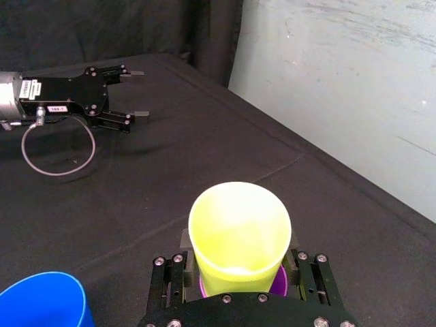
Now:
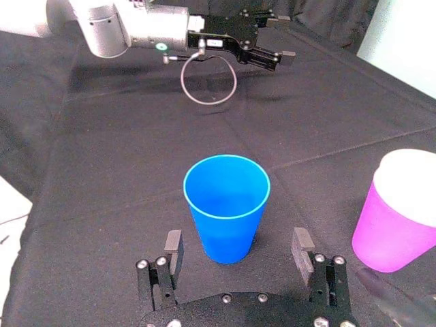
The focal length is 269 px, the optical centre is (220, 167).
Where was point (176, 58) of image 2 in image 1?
[20, 123]
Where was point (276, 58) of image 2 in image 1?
[127, 121]
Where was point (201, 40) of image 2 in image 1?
[40, 107]
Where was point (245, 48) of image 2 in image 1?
[91, 113]
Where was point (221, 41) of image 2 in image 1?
[64, 107]
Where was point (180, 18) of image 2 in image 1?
[5, 88]
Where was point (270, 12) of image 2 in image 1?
[123, 68]
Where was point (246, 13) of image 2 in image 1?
[94, 72]
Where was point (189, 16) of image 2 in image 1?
[20, 81]
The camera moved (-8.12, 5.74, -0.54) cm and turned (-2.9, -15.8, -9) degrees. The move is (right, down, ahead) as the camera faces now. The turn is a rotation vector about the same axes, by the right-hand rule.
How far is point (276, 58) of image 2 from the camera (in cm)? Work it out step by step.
In image 1: (127, 121)
Lens distortion: small
With the camera's turn undone = (127, 121) rotated by (2.9, 15.8, 9) degrees = (213, 102)
Disparity in x = 213 - 276 = -63 px
Pixels from centre = 213 - 220 = -7 px
Depth = (focal length * move right - pixels from centre * move ahead) / disparity = (269 * (-8.12) - (-7) * (-0.54)) / (-63) = (-2184.28 - 3.78) / (-63) = -2188.06 / (-63) = 34.7 cm
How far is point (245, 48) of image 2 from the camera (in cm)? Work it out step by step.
In image 1: (91, 113)
Lens distortion: small
With the camera's turn undone = (91, 113) rotated by (2.9, 15.8, 9) degrees = (182, 91)
Disparity in x = 182 - 245 = -63 px
Pixels from centre = 182 - 220 = -38 px
Depth = (focal length * move right - pixels from centre * move ahead) / disparity = (269 * (-8.12) - (-38) * (-0.54)) / (-63) = (-2184.28 - 20.52) / (-63) = -2204.8 / (-63) = 35.0 cm
